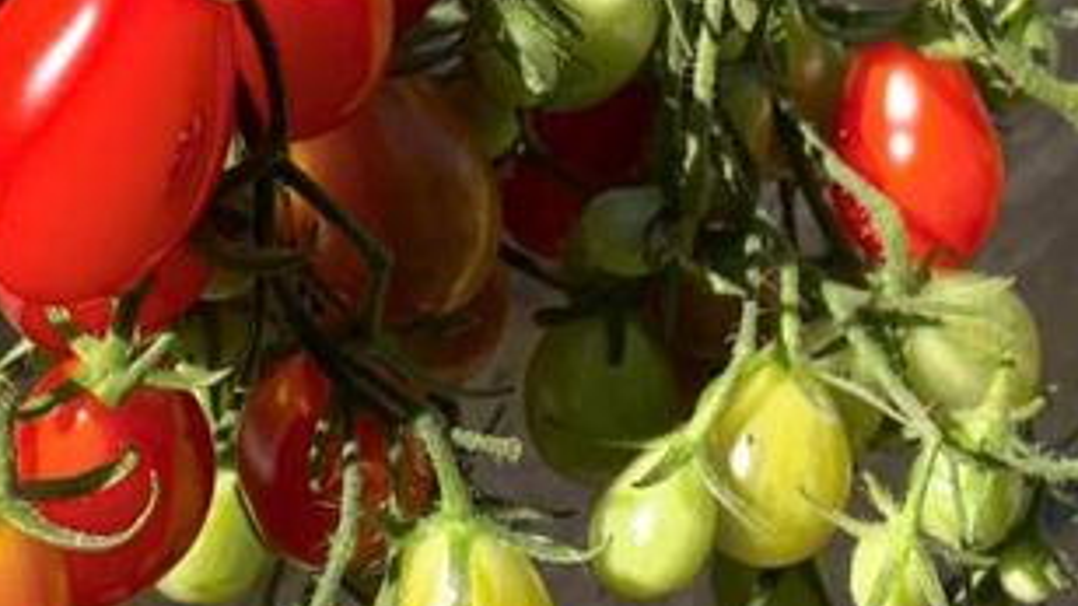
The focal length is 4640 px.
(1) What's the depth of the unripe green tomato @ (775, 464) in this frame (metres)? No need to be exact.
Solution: 0.50 m
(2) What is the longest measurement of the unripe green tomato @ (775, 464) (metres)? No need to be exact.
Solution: 0.02 m
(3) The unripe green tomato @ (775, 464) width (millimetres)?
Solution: 15 mm
